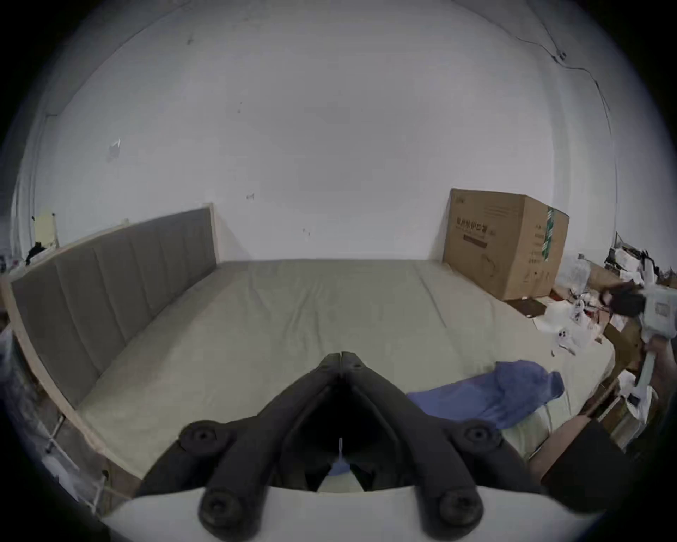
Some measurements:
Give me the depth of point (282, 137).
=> ~94.2 centimetres.
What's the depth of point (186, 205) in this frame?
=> ~100.8 centimetres.
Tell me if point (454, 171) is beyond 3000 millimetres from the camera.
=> No.
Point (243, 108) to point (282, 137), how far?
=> ~34.1 centimetres.
